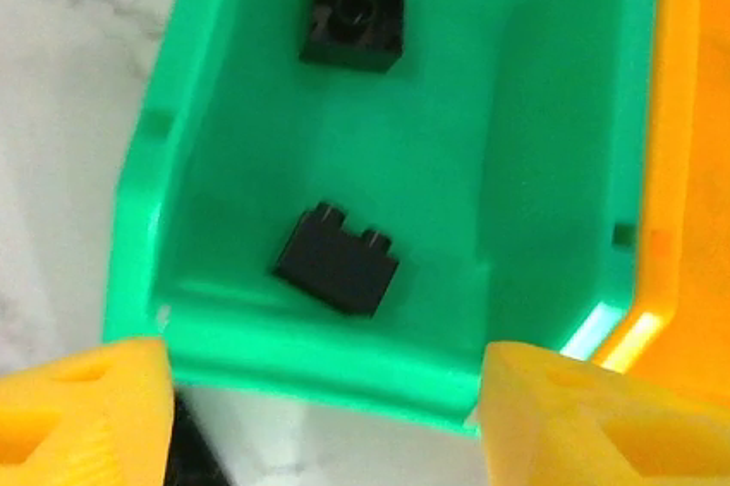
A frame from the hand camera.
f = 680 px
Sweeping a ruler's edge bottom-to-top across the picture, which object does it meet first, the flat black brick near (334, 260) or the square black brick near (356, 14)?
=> The flat black brick.
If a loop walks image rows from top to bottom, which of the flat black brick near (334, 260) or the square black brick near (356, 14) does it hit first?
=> The square black brick.
